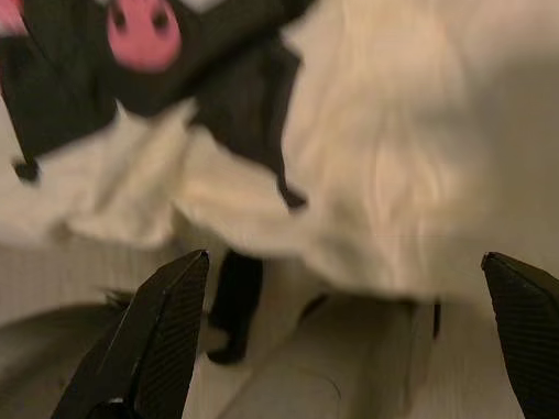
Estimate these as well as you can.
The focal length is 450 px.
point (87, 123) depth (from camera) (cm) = 25.4
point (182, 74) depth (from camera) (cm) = 22.6
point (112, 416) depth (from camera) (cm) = 6.6
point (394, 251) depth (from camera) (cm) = 20.9
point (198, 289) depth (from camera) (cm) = 10.4
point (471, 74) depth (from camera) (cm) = 17.3
